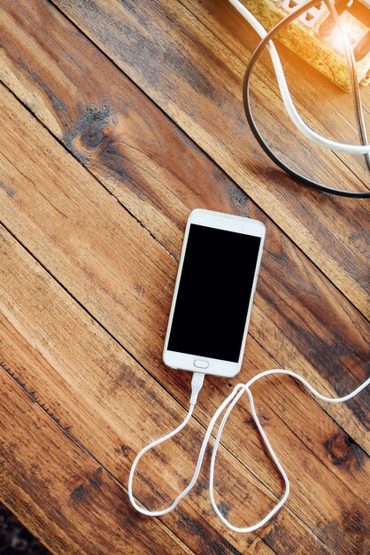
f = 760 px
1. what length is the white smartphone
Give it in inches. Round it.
6 in.
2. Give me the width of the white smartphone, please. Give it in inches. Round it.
3 in.
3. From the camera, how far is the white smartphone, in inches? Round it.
28 in.
